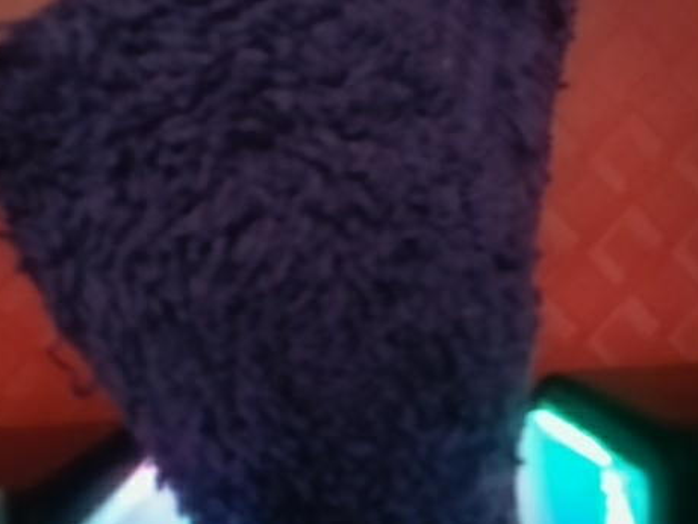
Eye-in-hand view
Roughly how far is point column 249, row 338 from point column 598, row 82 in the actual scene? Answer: Roughly 2.0in.
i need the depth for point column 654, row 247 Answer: Roughly 2.4in.
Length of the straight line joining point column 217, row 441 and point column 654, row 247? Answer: Roughly 2.2in.
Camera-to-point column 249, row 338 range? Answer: Roughly 1.9in.
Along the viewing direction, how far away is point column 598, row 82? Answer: Roughly 2.4in.
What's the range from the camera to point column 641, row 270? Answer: Roughly 2.4in.
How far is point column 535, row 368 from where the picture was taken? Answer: Roughly 2.4in.
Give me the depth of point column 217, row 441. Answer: Roughly 1.9in.
